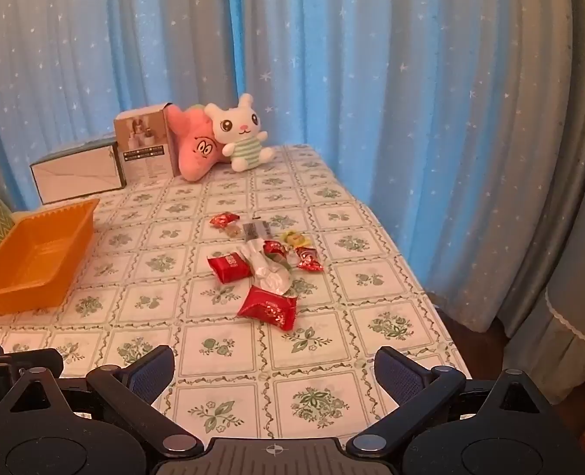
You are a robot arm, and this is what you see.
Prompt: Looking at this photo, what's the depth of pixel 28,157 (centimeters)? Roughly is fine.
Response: about 111 centimeters

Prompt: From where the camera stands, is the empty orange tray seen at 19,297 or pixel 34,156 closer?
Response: the empty orange tray seen at 19,297

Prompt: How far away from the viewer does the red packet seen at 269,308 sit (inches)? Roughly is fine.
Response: about 14 inches

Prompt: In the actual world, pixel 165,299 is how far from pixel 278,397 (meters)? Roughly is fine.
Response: about 0.22 meters

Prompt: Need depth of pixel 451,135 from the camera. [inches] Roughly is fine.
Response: about 38 inches

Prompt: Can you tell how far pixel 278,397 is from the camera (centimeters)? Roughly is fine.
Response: about 29 centimeters

